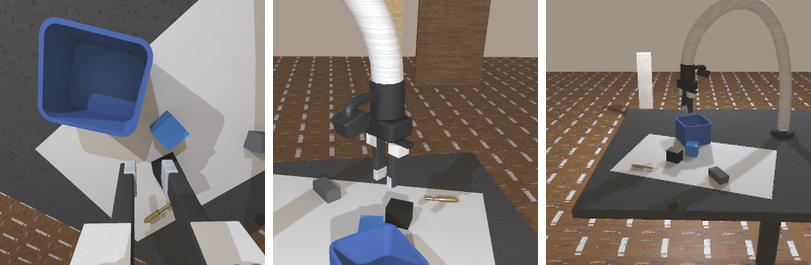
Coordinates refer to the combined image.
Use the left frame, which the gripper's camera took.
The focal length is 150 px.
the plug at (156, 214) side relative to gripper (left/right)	right
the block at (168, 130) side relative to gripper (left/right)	right
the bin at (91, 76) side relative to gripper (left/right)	left
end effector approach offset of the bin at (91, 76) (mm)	141
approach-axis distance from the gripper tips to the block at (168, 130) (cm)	10.3
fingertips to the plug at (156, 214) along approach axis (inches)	5.3
